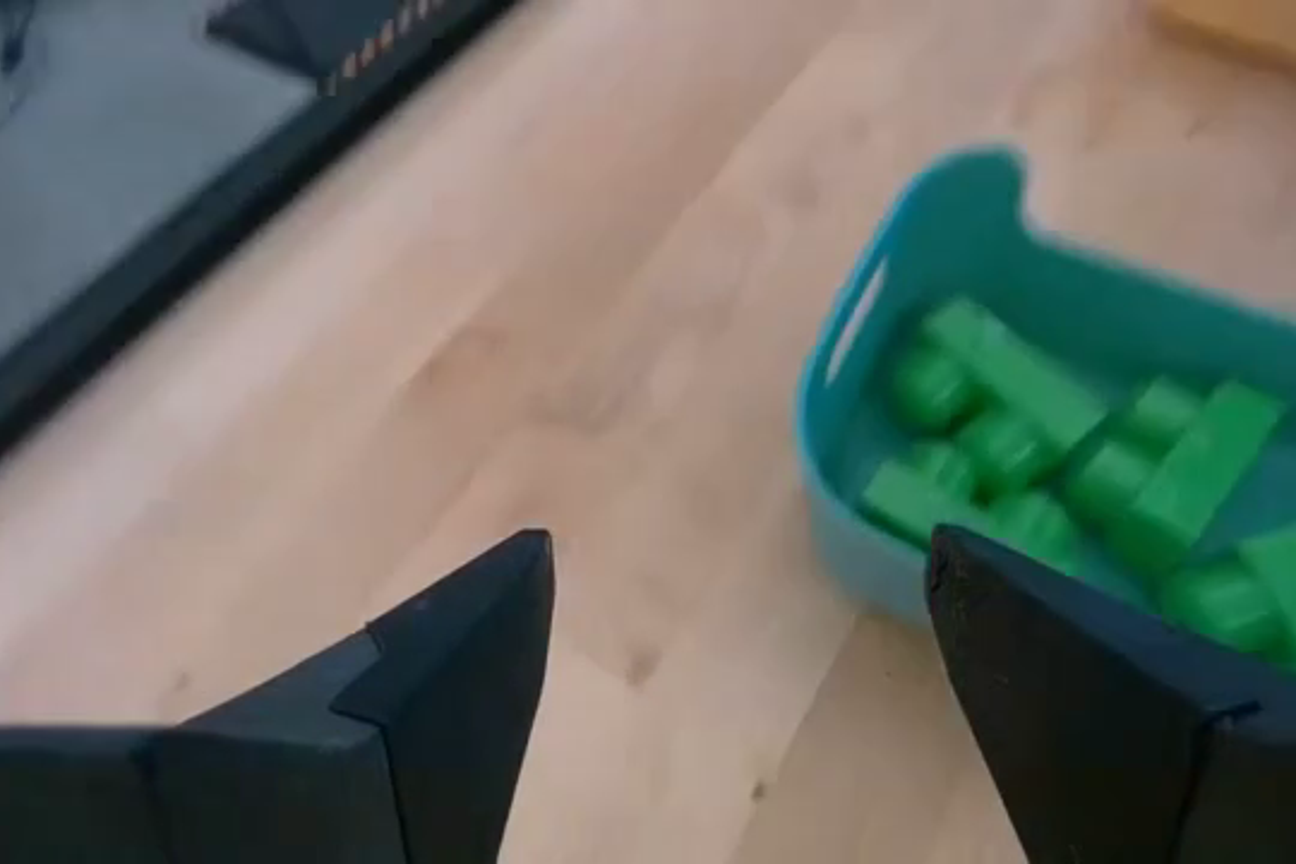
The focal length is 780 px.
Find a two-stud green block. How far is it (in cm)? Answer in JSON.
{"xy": [1150, 488], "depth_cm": 23.1}
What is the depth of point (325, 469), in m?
0.284
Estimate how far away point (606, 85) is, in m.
0.381
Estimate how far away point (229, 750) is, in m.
0.043
